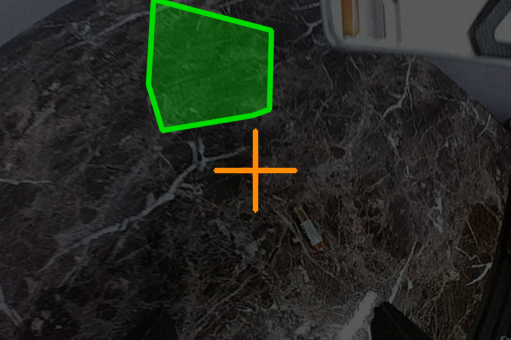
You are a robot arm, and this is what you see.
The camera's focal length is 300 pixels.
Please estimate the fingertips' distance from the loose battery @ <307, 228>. ~15.7cm
